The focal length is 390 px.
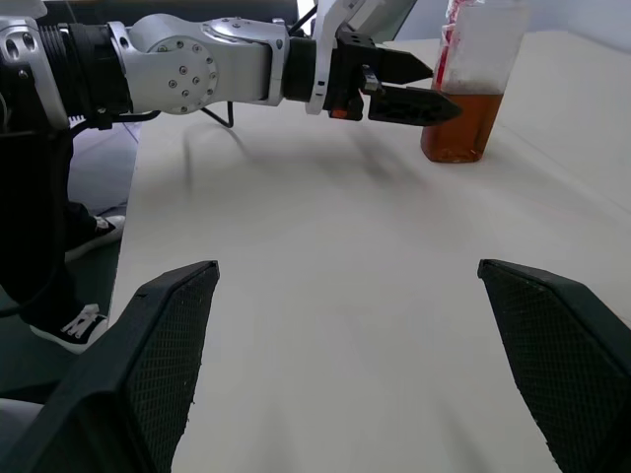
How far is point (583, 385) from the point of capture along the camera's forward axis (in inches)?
2.57

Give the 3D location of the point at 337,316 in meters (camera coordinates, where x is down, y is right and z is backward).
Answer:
(0.048, 0.016, -0.234)

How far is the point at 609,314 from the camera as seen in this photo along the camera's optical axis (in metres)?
0.07

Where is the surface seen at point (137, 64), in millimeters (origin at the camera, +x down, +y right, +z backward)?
(-117, -118, -262)

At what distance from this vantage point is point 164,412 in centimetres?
6.8

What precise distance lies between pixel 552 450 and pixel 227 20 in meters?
0.32

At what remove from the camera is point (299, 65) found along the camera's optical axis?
11.64 inches

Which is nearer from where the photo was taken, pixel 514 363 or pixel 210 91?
pixel 514 363

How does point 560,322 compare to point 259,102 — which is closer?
point 560,322

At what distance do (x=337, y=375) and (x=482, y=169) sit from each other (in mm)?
252

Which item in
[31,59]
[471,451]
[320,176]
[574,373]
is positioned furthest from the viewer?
[320,176]

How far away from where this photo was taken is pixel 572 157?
37.6 cm

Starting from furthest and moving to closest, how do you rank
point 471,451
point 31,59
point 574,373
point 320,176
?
point 320,176, point 31,59, point 471,451, point 574,373

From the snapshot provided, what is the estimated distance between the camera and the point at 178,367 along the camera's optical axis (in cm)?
7.5

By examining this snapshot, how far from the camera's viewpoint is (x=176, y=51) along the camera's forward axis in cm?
26.7

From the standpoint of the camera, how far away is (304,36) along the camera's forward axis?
29.9 cm

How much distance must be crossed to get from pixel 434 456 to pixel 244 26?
0.998 ft

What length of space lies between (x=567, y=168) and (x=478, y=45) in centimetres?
15.2

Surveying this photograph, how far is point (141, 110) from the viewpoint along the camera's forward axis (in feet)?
0.94

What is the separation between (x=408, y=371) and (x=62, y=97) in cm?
27.7

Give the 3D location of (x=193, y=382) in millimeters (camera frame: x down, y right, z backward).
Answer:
(32, -25, -84)

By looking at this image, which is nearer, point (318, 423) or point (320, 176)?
point (318, 423)

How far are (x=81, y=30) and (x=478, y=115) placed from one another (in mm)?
310
